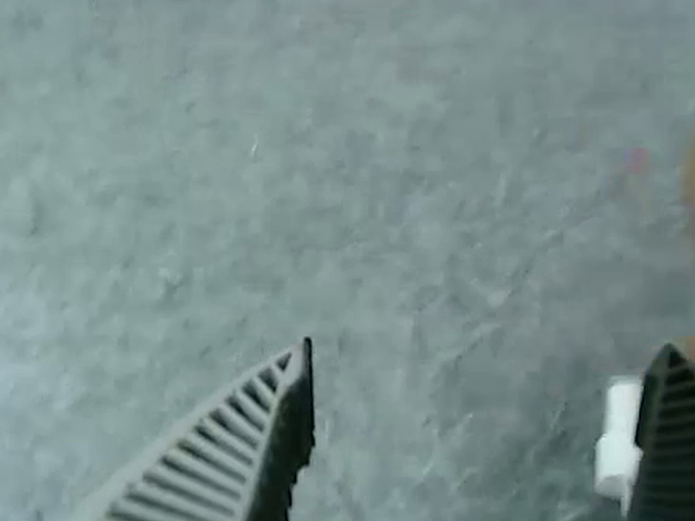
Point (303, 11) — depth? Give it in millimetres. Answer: 347 millimetres
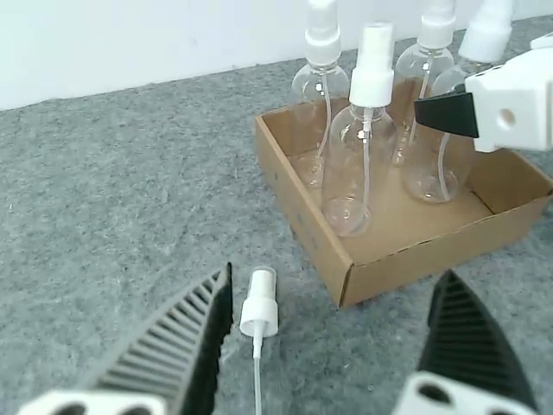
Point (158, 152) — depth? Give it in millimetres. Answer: 318 millimetres
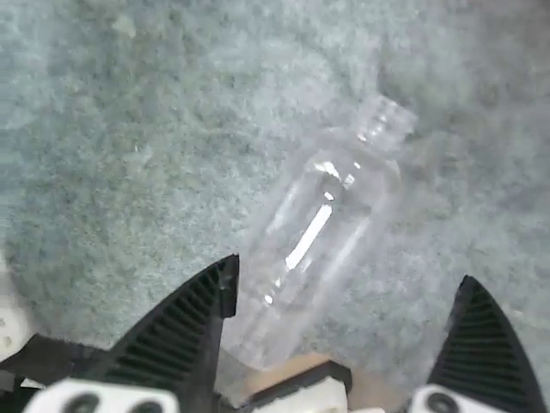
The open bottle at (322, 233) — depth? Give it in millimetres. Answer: 170 millimetres
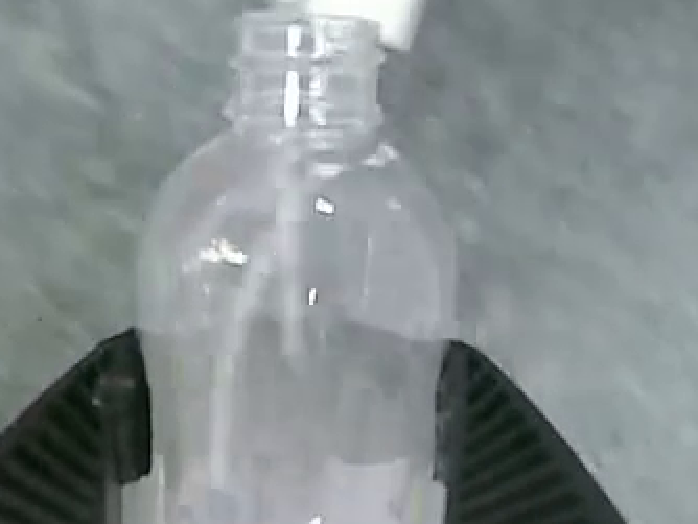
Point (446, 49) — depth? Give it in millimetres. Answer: 213 millimetres
